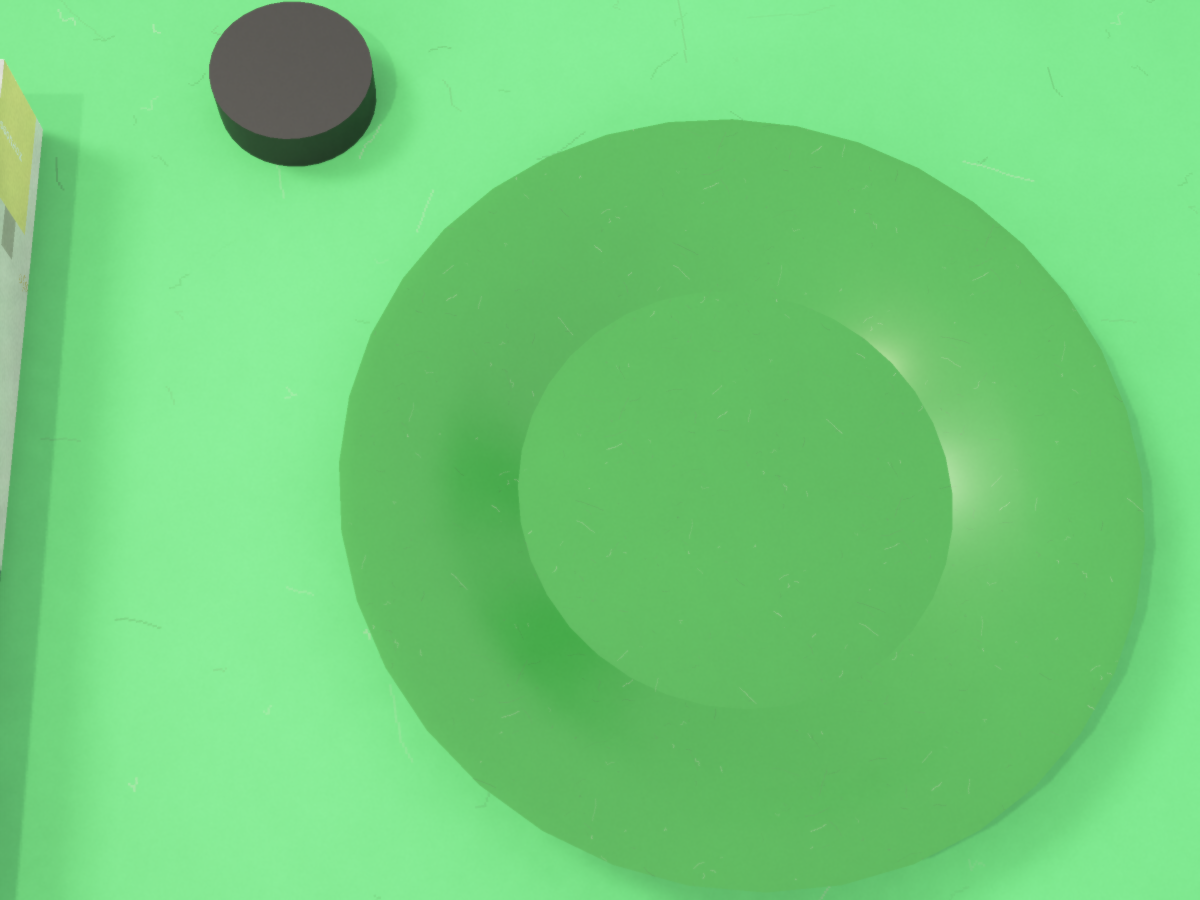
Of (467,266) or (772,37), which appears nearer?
(467,266)

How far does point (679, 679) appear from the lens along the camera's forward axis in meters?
0.296

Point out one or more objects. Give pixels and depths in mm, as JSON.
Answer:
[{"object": "plate", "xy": [741, 505], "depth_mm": 310}]

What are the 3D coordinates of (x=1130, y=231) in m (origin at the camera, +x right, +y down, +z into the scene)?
(0.128, -0.053, 0.344)

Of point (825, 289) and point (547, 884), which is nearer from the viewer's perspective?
point (547, 884)

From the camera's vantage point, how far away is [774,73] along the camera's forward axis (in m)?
0.352

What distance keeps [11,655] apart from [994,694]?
0.660 ft

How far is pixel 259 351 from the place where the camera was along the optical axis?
31.9cm

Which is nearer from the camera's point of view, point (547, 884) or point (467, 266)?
point (547, 884)

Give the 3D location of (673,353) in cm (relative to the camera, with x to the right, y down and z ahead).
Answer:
(1.7, -2.2, 32.1)

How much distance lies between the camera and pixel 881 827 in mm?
277

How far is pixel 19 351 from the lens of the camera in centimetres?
31.3

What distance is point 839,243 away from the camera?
325 mm

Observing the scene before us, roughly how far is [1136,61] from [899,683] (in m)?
0.176

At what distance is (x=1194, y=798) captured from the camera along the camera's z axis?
0.299 metres

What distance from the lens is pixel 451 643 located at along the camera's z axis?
286 millimetres

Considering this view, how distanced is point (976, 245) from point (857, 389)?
0.138 feet
